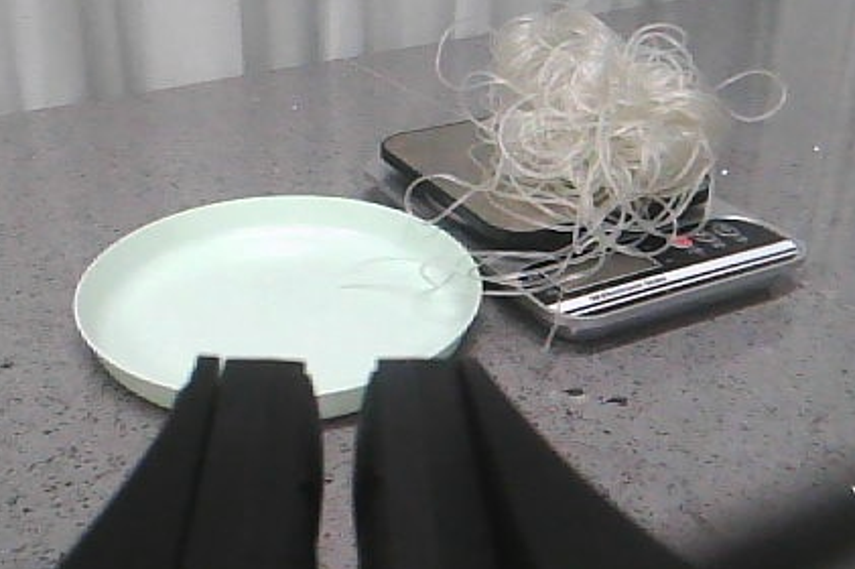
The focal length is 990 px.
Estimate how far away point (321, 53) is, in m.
0.88
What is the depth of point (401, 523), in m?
0.09
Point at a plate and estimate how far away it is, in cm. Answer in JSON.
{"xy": [334, 285], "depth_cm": 48.5}
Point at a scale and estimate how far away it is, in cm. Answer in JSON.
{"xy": [728, 255], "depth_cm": 47.3}
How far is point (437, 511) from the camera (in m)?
0.09
